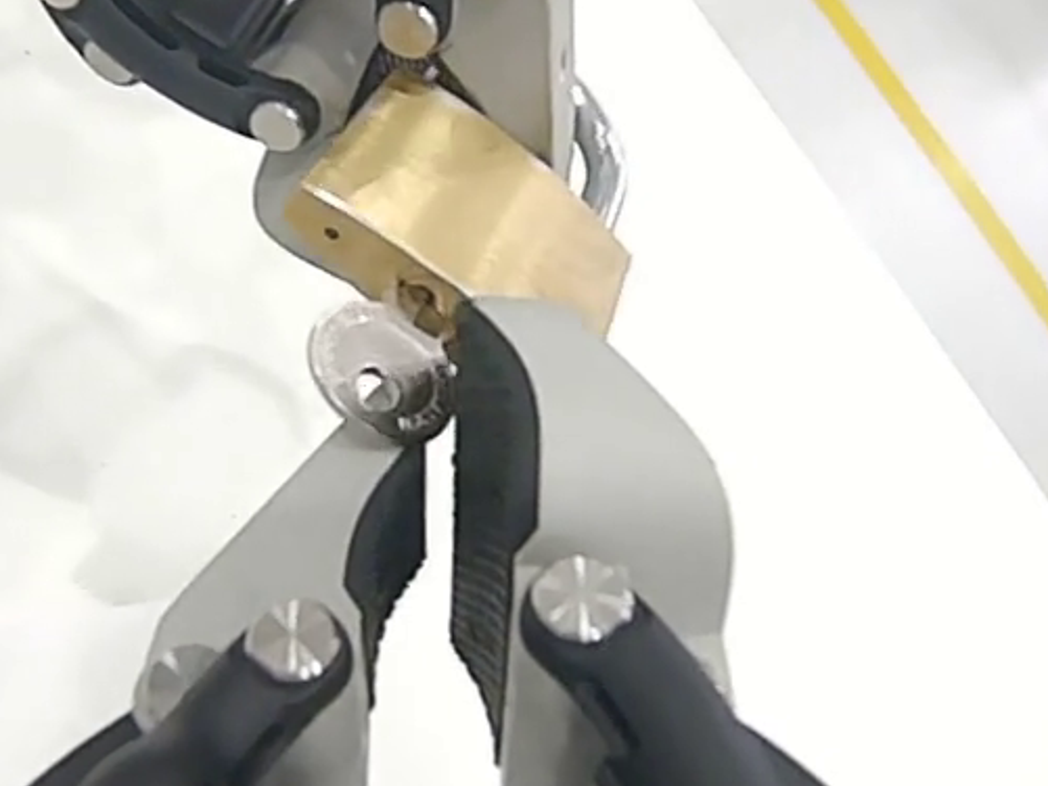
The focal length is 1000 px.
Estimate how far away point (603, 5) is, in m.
0.388
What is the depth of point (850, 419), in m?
0.358
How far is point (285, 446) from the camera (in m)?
0.261
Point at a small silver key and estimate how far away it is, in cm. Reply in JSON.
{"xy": [375, 371], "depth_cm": 11.3}
